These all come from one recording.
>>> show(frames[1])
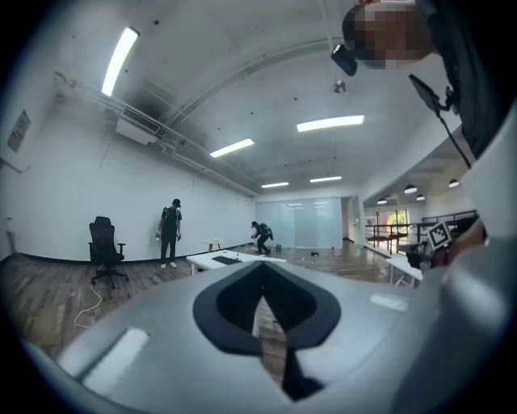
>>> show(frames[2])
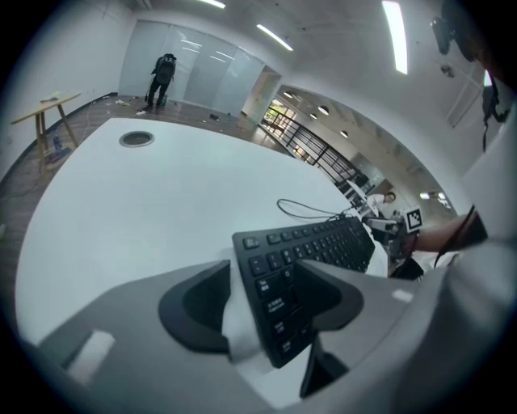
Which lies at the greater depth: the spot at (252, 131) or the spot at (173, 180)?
spot at (252, 131)
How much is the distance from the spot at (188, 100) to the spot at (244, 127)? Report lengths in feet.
7
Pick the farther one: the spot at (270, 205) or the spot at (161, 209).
spot at (270, 205)
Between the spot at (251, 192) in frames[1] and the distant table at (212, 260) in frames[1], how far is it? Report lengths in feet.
15
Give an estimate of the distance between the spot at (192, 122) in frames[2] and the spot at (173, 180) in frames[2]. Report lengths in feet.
9
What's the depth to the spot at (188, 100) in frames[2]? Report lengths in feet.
9
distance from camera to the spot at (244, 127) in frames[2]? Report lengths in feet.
11
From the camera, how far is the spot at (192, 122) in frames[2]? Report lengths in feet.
7
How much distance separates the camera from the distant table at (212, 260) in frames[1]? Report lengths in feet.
4
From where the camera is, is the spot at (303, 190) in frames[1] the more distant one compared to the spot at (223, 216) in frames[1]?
yep
